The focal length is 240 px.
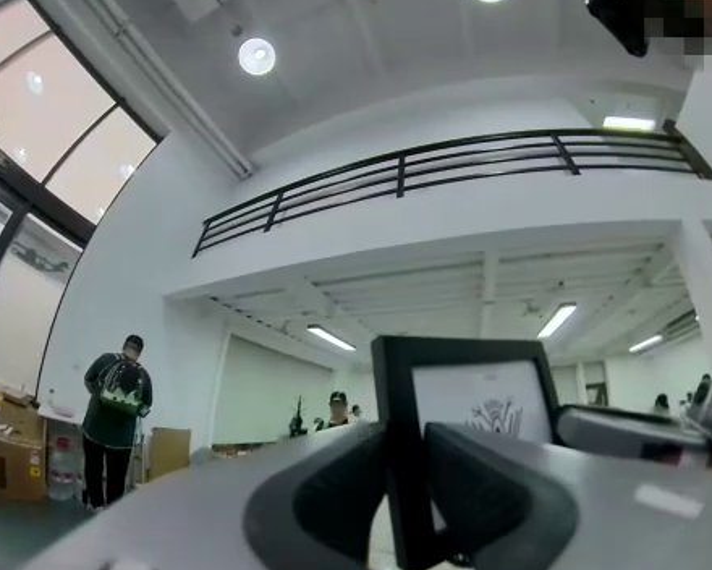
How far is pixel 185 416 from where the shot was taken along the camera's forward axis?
290.4 cm

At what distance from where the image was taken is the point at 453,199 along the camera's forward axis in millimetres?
1621

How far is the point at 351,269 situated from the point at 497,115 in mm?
2600

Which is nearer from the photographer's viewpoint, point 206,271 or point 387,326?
point 206,271

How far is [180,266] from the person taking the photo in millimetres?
3072

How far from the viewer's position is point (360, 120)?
3250 millimetres

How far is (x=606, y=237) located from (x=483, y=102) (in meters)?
2.568

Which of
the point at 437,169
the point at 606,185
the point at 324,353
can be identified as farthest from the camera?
the point at 324,353

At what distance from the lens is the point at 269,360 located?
4.658m

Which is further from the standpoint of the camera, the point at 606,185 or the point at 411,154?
the point at 411,154

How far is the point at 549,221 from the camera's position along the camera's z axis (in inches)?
49.01

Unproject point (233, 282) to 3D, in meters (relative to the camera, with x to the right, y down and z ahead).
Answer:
(-1.246, -0.033, 2.441)

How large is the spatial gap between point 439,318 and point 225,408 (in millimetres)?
3682

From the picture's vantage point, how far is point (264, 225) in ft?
9.129

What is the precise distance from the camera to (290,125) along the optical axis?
3.792 meters

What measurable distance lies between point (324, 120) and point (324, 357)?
506.8 cm

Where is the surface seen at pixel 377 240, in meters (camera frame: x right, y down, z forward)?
(0.152, -0.322, 1.743)

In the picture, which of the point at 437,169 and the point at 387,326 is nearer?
the point at 437,169

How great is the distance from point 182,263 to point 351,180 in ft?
8.228

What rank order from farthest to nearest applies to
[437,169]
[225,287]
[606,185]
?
[225,287], [437,169], [606,185]

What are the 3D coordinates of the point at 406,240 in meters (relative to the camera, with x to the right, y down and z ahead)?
(0.344, -0.309, 1.638)

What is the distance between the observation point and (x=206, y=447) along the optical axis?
2.970 m

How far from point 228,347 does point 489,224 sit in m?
4.135
